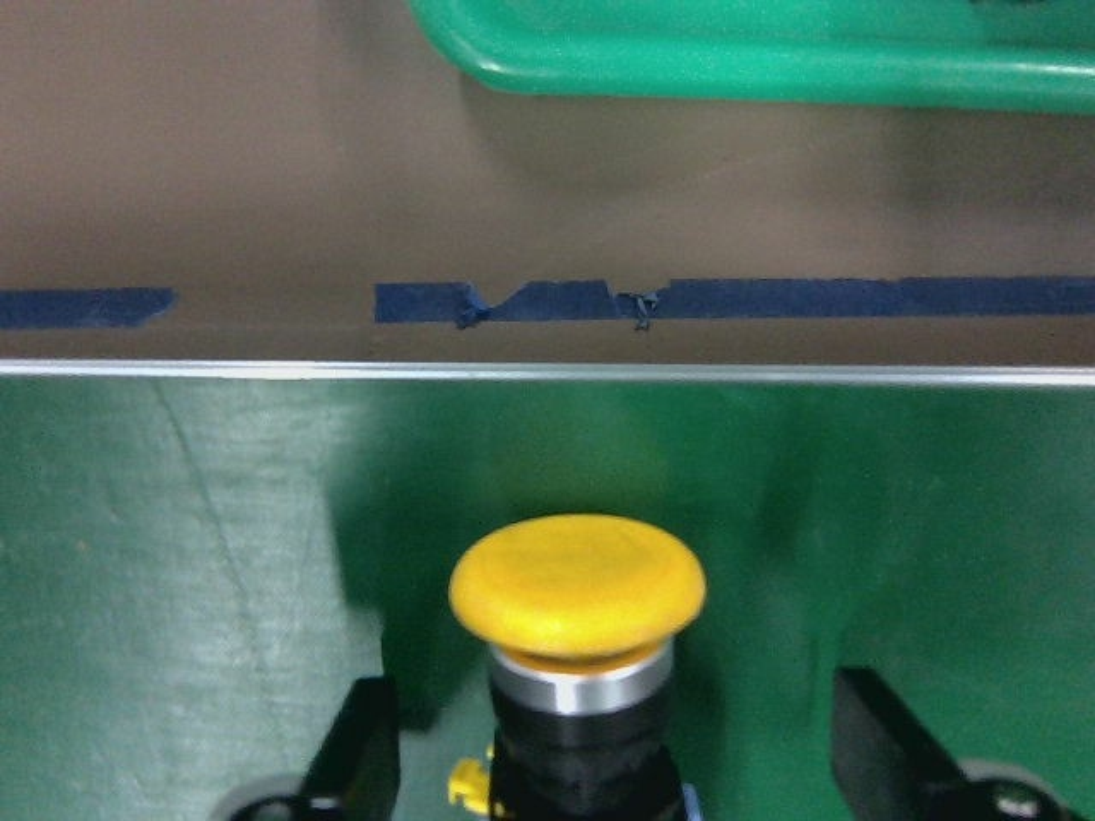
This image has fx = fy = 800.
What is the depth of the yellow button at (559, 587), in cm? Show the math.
Real size ≈ 3.8 cm
Endpoints: (450, 587), (704, 587)
Size in pixels = 704 - 450 = 254 px
Distance from the camera = focal length · real size / size in pixels = 800 · 3.8 / 254 = 12.0 cm
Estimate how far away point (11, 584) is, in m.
0.14
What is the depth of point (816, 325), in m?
0.20
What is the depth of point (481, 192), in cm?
19.9
